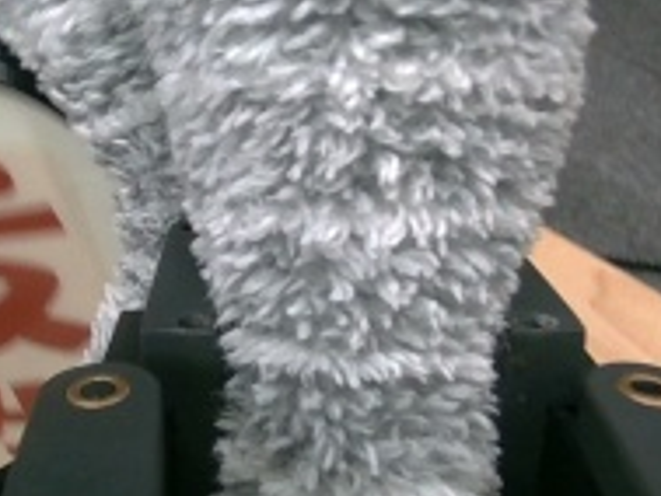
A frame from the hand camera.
i need the depth for the spot at pixel x=389, y=103
(A) 2.8 inches (B) 1.6 inches
=> A
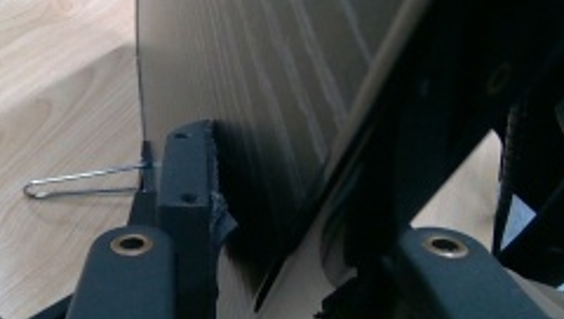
i need the depth for the spot at pixel x=346, y=177
(A) 2.5 inches (B) 1.3 inches (C) 0.7 inches
=> A
